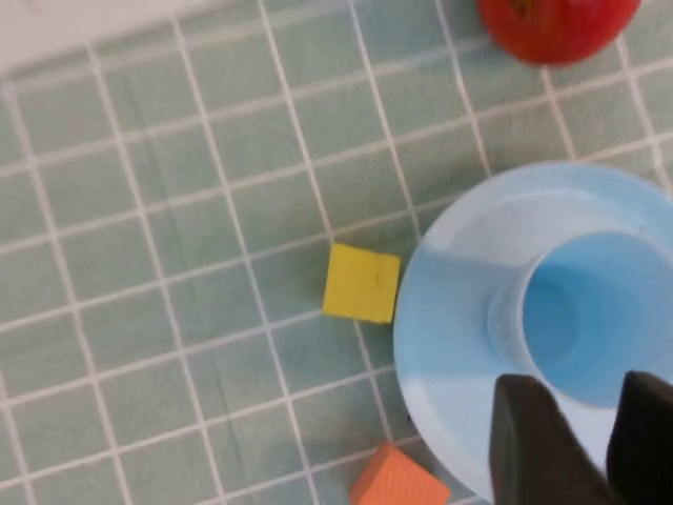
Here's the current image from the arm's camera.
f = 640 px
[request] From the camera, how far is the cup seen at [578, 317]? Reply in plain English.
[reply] The distance from the camera to the cup seen at [578, 317] is 36.2 cm.
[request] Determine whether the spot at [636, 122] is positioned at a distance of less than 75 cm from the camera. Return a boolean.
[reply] true
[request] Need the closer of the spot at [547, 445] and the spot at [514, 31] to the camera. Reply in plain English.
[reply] The nearer to the camera, of the spot at [547, 445] and the spot at [514, 31], is the spot at [547, 445].
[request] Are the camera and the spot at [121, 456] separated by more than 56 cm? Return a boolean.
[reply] false
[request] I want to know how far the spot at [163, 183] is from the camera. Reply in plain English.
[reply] From the viewpoint of this photo, the spot at [163, 183] is 38.2 cm away.
